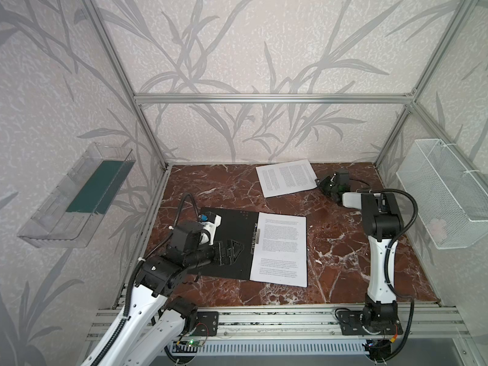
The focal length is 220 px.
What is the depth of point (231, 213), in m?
1.048
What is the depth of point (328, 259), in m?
0.903
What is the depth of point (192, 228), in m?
0.542
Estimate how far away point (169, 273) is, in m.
0.480
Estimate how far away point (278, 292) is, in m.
0.824
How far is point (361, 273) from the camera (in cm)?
86.8
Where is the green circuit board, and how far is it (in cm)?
(192, 345), 71.5 cm
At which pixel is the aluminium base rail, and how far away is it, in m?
(315, 322), 0.768 m
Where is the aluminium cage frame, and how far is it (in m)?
(203, 313), 0.768 m
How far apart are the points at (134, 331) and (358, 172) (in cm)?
114.0
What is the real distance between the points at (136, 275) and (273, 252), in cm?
53.4
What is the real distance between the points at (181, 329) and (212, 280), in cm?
21.8
